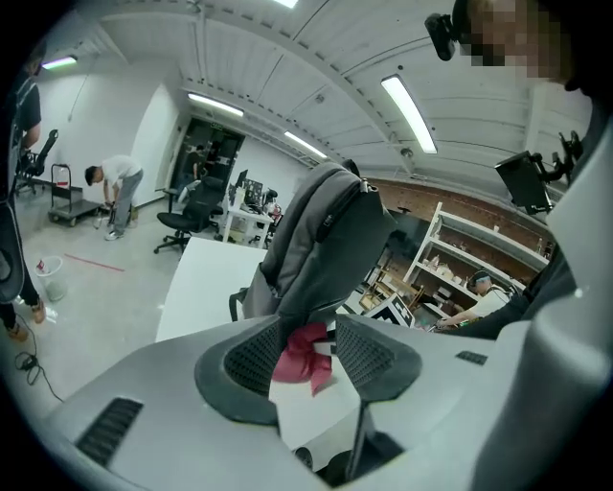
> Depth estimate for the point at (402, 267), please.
Roughly 265.2 centimetres.
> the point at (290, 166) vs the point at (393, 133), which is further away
The point at (290, 166).
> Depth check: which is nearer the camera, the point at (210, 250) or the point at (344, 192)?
The point at (344, 192).
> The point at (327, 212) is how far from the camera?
Roughly 19.2 centimetres.
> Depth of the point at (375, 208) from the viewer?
Roughly 19.9 centimetres.
